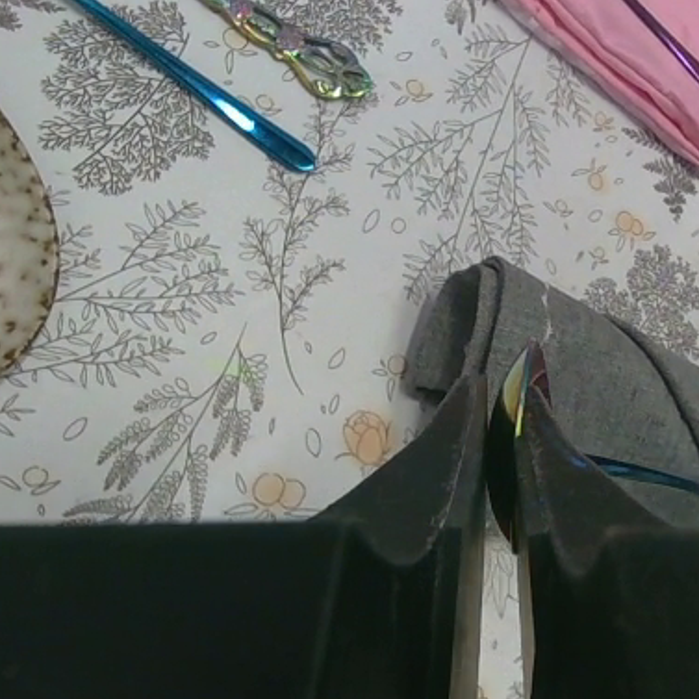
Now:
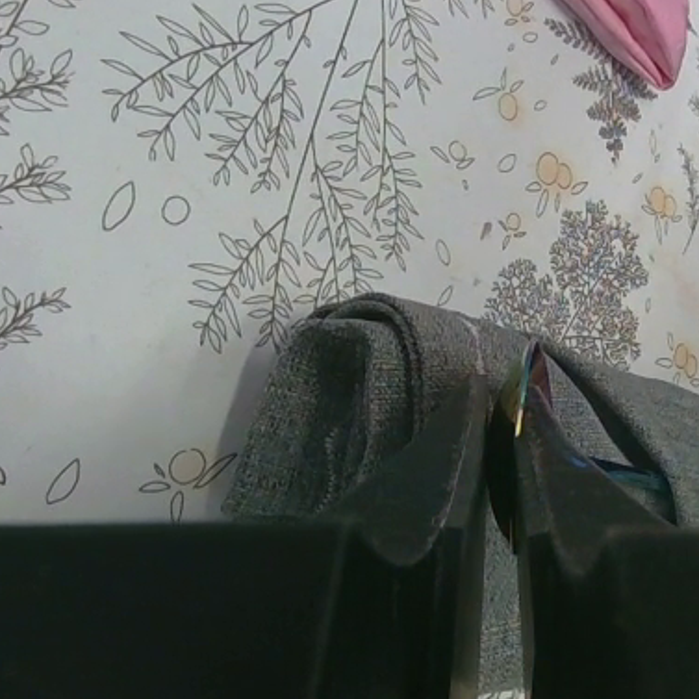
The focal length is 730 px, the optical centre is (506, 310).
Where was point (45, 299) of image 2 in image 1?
[334, 263]
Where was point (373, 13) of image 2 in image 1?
[509, 125]
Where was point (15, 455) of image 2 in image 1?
[316, 339]
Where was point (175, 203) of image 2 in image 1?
[398, 221]
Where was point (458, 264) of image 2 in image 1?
[561, 275]
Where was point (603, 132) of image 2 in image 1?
[667, 200]
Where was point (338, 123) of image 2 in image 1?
[487, 185]
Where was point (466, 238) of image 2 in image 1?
[566, 259]
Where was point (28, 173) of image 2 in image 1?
[332, 200]
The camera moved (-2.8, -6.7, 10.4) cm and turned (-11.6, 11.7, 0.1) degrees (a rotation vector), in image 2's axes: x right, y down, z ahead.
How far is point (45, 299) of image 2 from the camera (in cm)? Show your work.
Match in image 1: (334, 263)
Lens distortion: small
Corrected for the turn = (334, 263) rotated by (11.6, -11.7, -0.1) degrees = (156, 101)
Disparity in y = 101 - 299 = -198 px
Pixels from centre = 101 - 310 = -209 px
Depth = (focal length * move down - pixels from centre * move ahead) / disparity = (730 * (-6.7) - (-209) * 10.4) / (-198) = (-4891 - (-2173.6)) / (-198) = -2717.4 / (-198) = 13.7 cm
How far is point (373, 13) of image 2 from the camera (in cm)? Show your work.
Match in image 1: (509, 125)
Lens distortion: small
Corrected for the turn = (509, 125) rotated by (11.6, -11.7, -0.1) degrees = (351, -50)
Disparity in y = -50 - 13 = -63 px
Pixels from centre = -50 - 310 = -360 px
Depth = (focal length * move down - pixels from centre * move ahead) / disparity = (730 * (-6.7) - (-360) * 10.4) / (-63) = (-4891 - (-3744)) / (-63) = -1147 / (-63) = 18.2 cm
